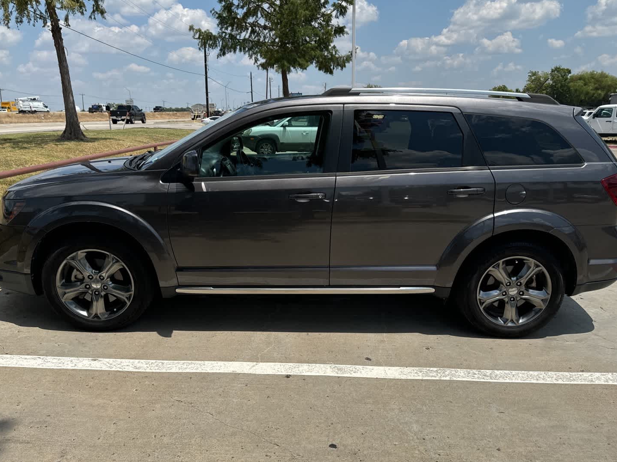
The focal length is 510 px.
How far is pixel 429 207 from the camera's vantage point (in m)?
3.73

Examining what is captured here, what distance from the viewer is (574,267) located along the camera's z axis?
3879mm

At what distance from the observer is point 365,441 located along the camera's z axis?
8.89 feet

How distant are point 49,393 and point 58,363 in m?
0.40

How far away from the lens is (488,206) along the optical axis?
373cm

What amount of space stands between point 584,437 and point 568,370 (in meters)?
0.81

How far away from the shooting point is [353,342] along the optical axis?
387 centimetres

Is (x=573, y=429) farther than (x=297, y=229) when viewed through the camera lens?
No

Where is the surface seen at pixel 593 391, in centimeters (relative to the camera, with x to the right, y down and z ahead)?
(183, 103, 324)

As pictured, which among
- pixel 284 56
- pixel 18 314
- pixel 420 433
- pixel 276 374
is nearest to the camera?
pixel 420 433

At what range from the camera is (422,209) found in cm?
373

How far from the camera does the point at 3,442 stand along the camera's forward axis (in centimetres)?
263

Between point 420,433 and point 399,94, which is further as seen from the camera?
point 399,94

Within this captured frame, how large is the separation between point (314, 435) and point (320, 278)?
1353mm

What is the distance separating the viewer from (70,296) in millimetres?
3896

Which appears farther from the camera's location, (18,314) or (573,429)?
(18,314)

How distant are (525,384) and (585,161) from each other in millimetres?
1728

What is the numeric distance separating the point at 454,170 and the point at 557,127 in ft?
2.86

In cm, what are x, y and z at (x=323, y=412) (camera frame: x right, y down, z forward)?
(9, 107, 296)

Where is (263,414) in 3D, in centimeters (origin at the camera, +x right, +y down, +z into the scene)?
(-26, 107, 293)

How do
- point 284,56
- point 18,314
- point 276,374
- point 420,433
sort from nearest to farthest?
1. point 420,433
2. point 276,374
3. point 18,314
4. point 284,56

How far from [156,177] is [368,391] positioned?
2.17 m

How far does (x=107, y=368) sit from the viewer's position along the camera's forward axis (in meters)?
3.41
